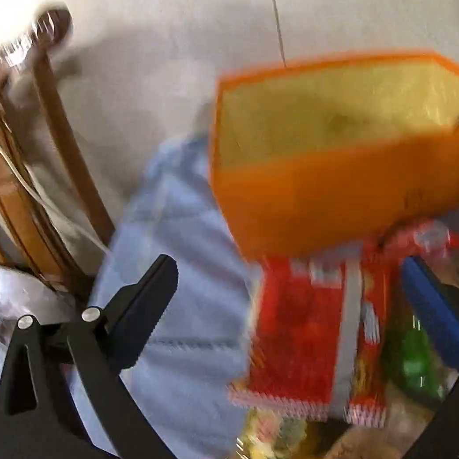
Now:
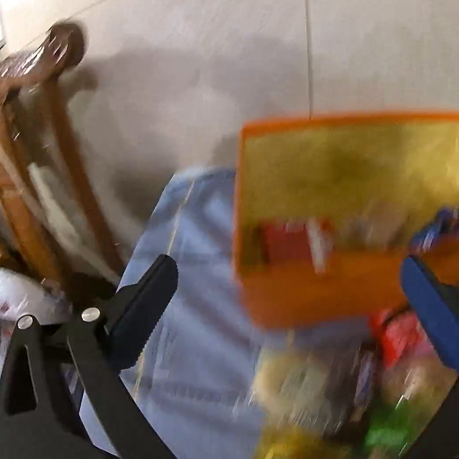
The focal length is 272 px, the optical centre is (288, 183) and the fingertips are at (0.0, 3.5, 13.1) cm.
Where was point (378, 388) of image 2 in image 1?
[385, 316]
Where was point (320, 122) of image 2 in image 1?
[293, 68]
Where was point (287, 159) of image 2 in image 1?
[265, 108]
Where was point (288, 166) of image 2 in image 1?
[267, 115]
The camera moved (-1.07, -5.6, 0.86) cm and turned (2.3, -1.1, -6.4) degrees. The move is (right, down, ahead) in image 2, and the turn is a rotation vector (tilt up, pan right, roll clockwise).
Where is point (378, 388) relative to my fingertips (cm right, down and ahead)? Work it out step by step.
In image 1: (385, 316)
Lens distortion: too large to triangulate
Estimated depth ≈ 16.7 cm
Right of the camera ≈ 7.4 cm
Down from the camera ≈ 16.9 cm
From the fingertips = (right, down, depth) - fingertips = (7.4, 16.9, 16.7) - (0.0, 3.5, 13.1) = (7.4, 13.4, 3.6) cm
Between the fingers? no
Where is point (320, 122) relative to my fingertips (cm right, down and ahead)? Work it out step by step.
In image 1: (293, 68)
Lens distortion: too large to triangulate
Estimated depth ≈ 32.4 cm
Right of the camera ≈ 3.9 cm
Down from the camera ≈ -7.5 cm
From the fingertips = (right, down, depth) - fingertips = (3.9, -7.5, 32.4) - (0.0, 3.5, 13.1) = (3.9, -11.0, 19.3) cm
Between the fingers? no
